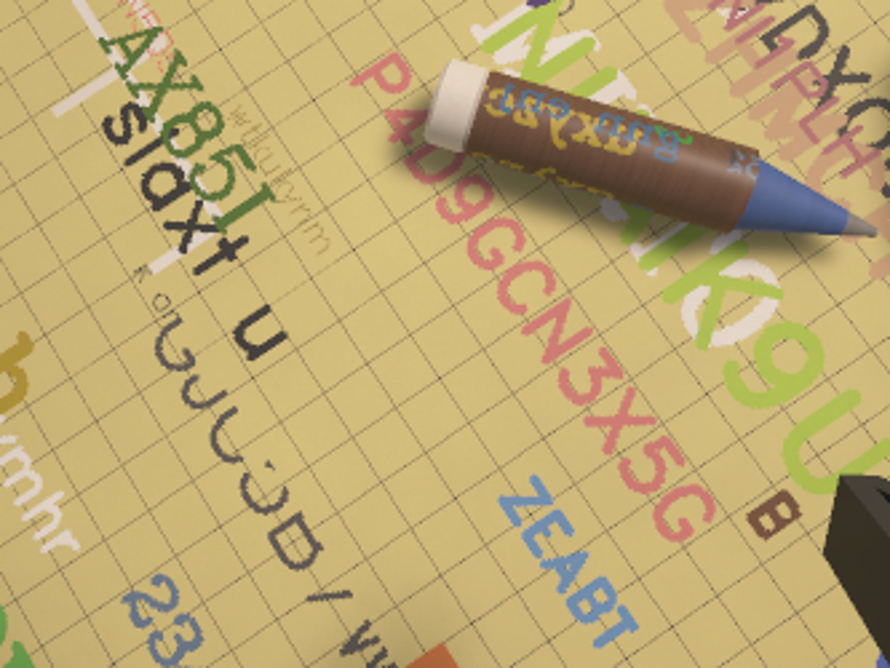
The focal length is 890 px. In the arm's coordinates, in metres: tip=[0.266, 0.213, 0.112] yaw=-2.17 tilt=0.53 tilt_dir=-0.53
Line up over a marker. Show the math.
Marker: pixel (624, 156)
Going straight down, the gripper lands at: (420, 446)
Gap right in the picture ≈ 0.041 m
Gap up in the picture ≈ 0.060 m
Picture right, in the arm's axes = (cos(yaw), sin(yaw)) = (cos(-2.17), sin(-2.17)) = (-0.564, -0.826)
Picture up, in the arm's axes = (-sin(yaw), cos(yaw)) = (0.826, -0.564)
Move = gap right · picture right + gap up · picture up = 0.041 · (-0.564, -0.826) + 0.060 · (0.826, -0.564) = (0.026, -0.068) m
New position = tip + move = (0.266, 0.213) + (0.026, -0.068) = (0.292, 0.145) m
Distance to move = √(0.026² + (-0.068)²) = 0.073 m
Already lined up (within 0.02 m)? 0.073 ≥ 0.02, so no
